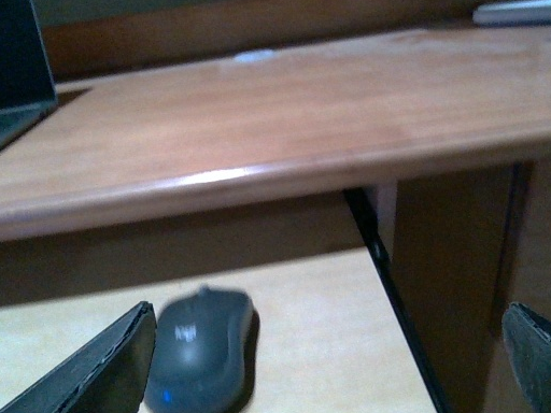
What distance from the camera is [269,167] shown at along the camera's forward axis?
0.295 meters

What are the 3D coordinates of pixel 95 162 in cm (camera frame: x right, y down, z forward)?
(-14.3, -3.4, 34.6)

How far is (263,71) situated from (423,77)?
8.29 inches

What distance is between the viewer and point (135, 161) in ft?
1.098

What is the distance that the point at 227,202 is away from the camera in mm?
298

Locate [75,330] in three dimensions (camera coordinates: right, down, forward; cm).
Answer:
(-13.5, 8.4, 28.9)

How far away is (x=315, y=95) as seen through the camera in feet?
1.427

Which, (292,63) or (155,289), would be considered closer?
(155,289)

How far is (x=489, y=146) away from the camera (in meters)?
0.288

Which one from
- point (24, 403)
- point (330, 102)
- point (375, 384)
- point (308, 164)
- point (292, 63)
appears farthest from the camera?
point (292, 63)

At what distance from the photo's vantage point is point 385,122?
13.31 inches

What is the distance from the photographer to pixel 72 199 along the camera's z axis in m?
0.291

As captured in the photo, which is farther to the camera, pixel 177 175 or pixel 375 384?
pixel 177 175

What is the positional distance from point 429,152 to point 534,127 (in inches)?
3.07

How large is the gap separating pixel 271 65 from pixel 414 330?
437 mm

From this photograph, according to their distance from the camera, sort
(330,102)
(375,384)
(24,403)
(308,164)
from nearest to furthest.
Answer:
(24,403)
(375,384)
(308,164)
(330,102)

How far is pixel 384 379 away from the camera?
0.220m

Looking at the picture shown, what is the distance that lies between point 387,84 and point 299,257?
0.720 ft

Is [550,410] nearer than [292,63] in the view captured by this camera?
Yes

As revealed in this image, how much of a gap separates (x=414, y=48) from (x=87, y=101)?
16.58 inches

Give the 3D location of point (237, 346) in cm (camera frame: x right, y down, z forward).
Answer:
(-2.0, 7.3, 22.1)

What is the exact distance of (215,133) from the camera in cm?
36.8

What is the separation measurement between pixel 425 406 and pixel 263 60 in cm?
51.4
